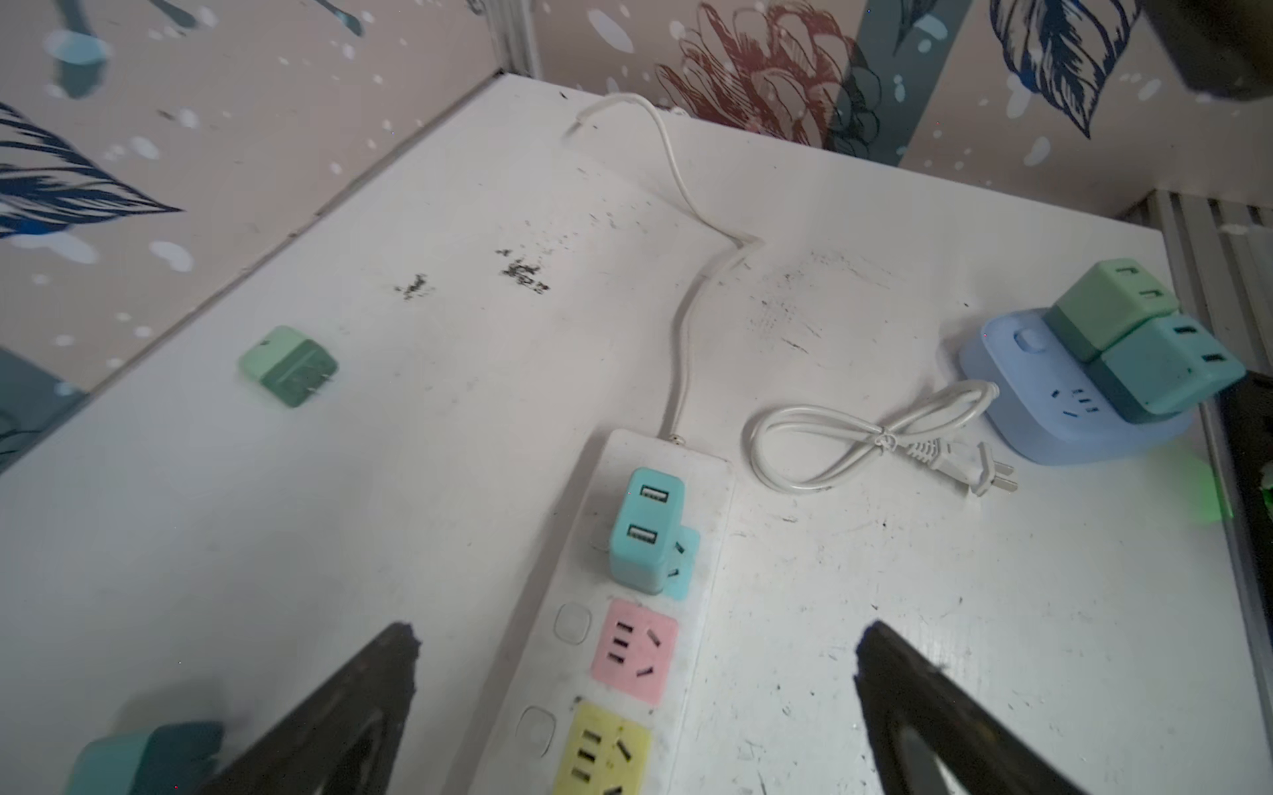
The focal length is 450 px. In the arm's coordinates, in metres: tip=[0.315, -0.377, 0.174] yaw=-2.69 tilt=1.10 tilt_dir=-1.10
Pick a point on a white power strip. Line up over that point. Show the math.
White power strip: pixel (710, 482)
Spot straight below the gripper: (641, 694)
Error right in the picture ~ 0.040 m
Error up in the picture ~ 0.093 m
Picture right, in the arm's axes = (cos(yaw), sin(yaw)) = (cos(-2.69), sin(-2.69)) = (-0.900, -0.436)
Picture up, in the arm's axes = (-sin(yaw), cos(yaw)) = (0.436, -0.900)
Move = error right * picture right + error up * picture up = 0.040 * (-0.900, -0.436) + 0.093 * (0.436, -0.900) = (0.005, -0.101) m
Target = tip + move = (0.315, -0.377) + (0.005, -0.101) = (0.320, -0.478) m
Length of the move = sqrt(0.005**2 + (-0.101)**2) = 0.101 m
Lined up to begin with (within 0.02 m)? 0.101 >= 0.02, so no
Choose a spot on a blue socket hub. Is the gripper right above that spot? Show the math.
Blue socket hub: pixel (1075, 413)
Spot straight below the gripper: (641, 694)
Error right in the picture ~ 0.262 m
Error up in the picture ~ 0.128 m
Picture right, in the arm's axes = (cos(yaw), sin(yaw)) = (cos(-2.69), sin(-2.69)) = (-0.900, -0.436)
Picture up, in the arm's axes = (-sin(yaw), cos(yaw)) = (0.436, -0.900)
Move = error right * picture right + error up * picture up = 0.262 * (-0.900, -0.436) + 0.128 * (0.436, -0.900) = (-0.180, -0.229) m
Target = tip + move = (0.315, -0.377) + (-0.180, -0.229) = (0.135, -0.606) m
Length of the move = sqrt((-0.180)**2 + (-0.229)**2) = 0.291 m
Lined up (within 0.02 m)? 0.291 >= 0.02, so no
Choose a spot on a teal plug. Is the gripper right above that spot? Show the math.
Teal plug: pixel (647, 530)
Spot straight below the gripper: (641, 694)
Error right in the picture ~ 0.004 m
Error up in the picture ~ 0.052 m
Picture right, in the arm's axes = (cos(yaw), sin(yaw)) = (cos(-2.69), sin(-2.69)) = (-0.900, -0.436)
Picture up, in the arm's axes = (-sin(yaw), cos(yaw)) = (0.436, -0.900)
Move = error right * picture right + error up * picture up = 0.004 * (-0.900, -0.436) + 0.052 * (0.436, -0.900) = (0.019, -0.049) m
Target = tip + move = (0.315, -0.377) + (0.019, -0.049) = (0.334, -0.426) m
Length of the move = sqrt(0.019**2 + (-0.049)**2) = 0.053 m
Lined up (within 0.02 m)? 0.053 >= 0.02, so no
